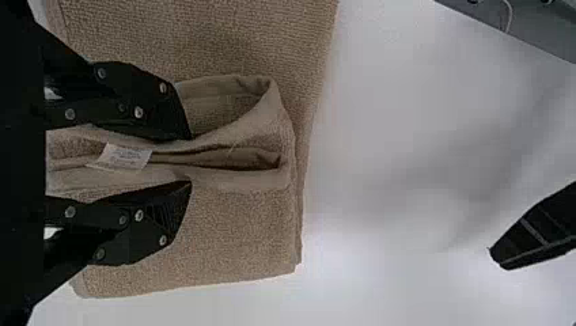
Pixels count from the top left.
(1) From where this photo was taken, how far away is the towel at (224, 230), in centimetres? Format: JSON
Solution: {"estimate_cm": 24.7}
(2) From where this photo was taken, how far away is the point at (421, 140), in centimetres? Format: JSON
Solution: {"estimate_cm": 28.0}
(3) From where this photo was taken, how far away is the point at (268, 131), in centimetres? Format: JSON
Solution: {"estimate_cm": 22.2}
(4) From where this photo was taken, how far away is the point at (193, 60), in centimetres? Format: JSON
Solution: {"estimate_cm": 21.1}
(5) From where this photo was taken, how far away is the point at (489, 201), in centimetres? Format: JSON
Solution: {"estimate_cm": 33.3}
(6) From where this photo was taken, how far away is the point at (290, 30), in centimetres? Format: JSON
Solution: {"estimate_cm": 20.9}
